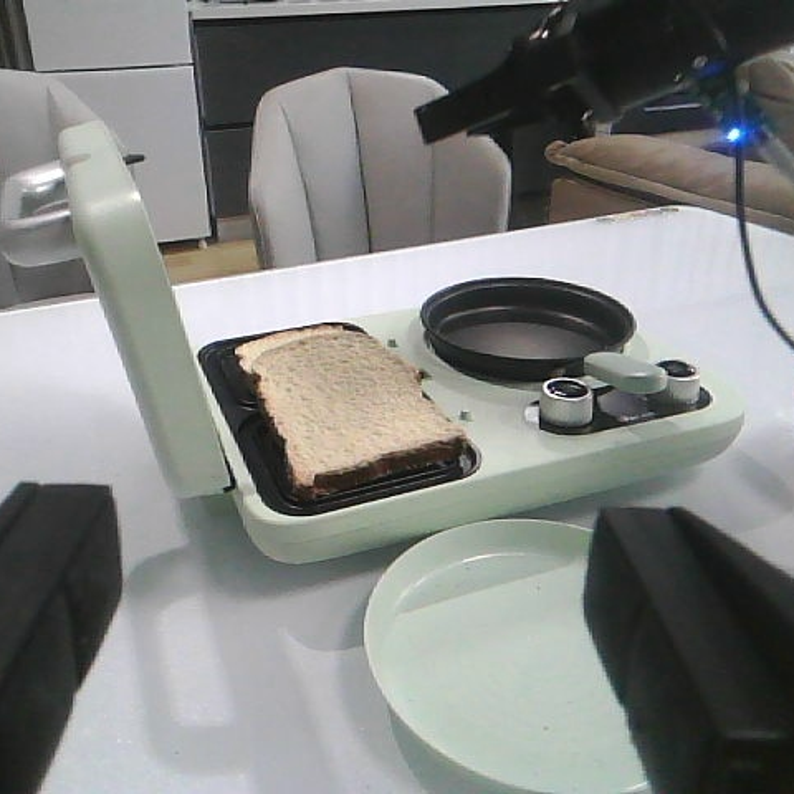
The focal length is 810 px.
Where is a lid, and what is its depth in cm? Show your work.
Location: (111, 224)
Edges: (108, 322), (174, 299)
Size in pixels = sqrt((174 - 108)^2 + (322 - 299)^2) = 70 px
Physical size ≈ 3.1 cm
Distance from the camera = focal length * physical size / size in pixels = 810 * 3.1 / 70 = 35.9 cm
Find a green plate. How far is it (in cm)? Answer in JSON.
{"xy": [482, 657], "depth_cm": 42.1}
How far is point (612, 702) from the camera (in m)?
0.394
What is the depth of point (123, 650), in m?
0.439
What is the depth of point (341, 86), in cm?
146.2
